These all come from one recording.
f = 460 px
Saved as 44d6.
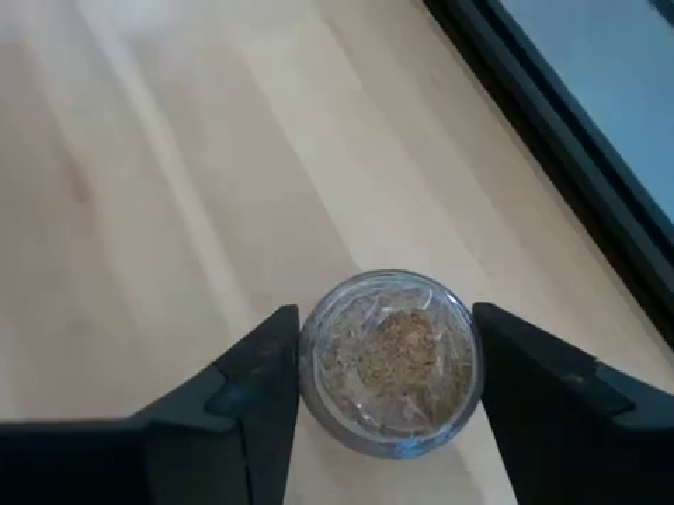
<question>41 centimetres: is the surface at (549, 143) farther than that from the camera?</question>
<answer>No</answer>
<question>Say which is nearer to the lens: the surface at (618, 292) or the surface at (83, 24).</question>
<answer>surface at (618, 292)</answer>
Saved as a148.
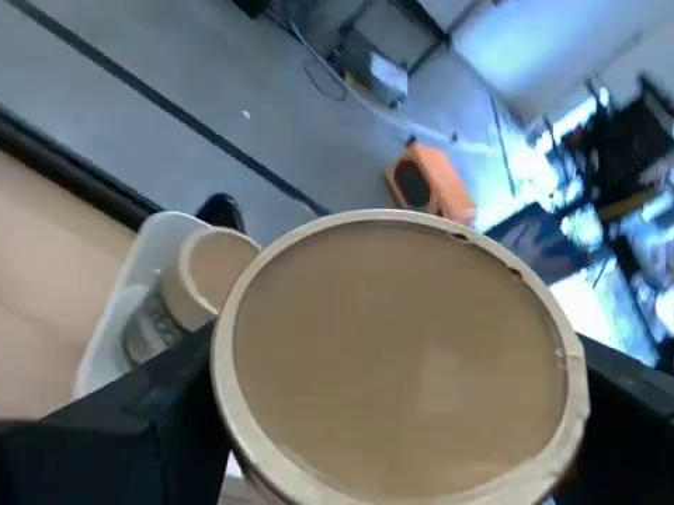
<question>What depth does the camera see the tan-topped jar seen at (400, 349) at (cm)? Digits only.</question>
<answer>8</answer>
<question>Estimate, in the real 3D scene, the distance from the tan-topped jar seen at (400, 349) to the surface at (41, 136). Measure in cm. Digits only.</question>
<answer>36</answer>
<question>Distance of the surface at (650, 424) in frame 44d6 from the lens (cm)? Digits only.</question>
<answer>5</answer>
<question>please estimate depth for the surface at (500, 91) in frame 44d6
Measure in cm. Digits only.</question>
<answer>21</answer>
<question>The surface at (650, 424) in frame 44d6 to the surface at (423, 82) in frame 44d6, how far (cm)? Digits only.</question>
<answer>19</answer>
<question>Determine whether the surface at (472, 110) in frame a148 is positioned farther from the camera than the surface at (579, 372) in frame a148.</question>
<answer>Yes</answer>
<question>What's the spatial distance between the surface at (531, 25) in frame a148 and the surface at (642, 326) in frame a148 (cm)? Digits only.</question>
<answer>282</answer>
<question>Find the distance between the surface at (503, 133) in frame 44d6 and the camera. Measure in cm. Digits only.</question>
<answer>21</answer>
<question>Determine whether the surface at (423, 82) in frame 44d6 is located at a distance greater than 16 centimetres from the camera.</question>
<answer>Yes</answer>
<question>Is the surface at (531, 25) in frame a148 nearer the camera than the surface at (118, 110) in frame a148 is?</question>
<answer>No</answer>
